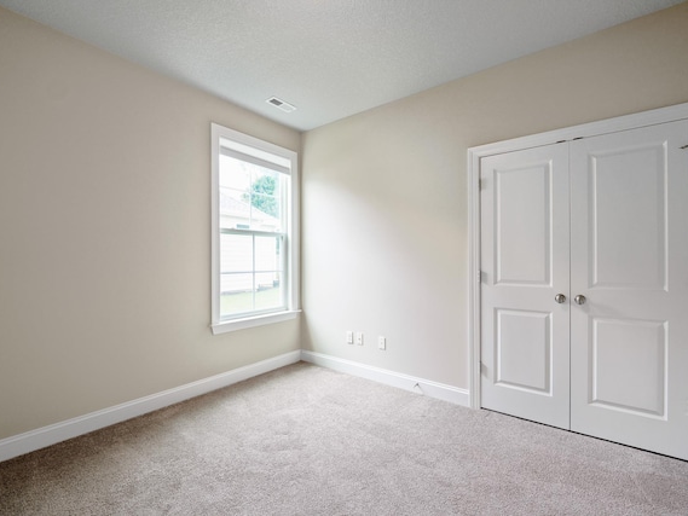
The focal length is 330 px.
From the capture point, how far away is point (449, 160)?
9.10ft

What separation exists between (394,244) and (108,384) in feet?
8.24

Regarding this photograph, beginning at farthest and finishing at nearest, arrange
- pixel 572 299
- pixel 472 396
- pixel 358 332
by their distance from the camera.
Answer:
pixel 358 332 → pixel 472 396 → pixel 572 299

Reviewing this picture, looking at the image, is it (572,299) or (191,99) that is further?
(191,99)

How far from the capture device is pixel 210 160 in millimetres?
3025

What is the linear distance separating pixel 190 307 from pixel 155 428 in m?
0.94

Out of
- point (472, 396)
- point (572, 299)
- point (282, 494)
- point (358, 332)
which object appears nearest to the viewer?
point (282, 494)

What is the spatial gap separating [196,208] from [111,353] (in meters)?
1.30

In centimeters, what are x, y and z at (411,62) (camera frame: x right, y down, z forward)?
(51, -148, 248)

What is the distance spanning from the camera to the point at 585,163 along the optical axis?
2178 mm

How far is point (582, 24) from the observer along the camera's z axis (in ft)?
6.78

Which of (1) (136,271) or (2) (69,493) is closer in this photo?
(2) (69,493)

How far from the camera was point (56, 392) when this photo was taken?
2.19 metres

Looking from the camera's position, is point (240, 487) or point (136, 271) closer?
point (240, 487)

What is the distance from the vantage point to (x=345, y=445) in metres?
2.14

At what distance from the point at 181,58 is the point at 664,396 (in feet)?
12.9

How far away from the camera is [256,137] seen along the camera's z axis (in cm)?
339

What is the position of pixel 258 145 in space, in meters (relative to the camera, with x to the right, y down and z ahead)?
(-0.87, -1.14, 3.38)

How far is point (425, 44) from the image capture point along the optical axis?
2.27m

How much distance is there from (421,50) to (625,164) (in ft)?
5.09

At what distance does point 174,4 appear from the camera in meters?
1.96

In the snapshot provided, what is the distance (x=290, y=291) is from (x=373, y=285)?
3.47ft

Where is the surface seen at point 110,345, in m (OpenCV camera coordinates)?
(-1.69, 0.63, 2.44)
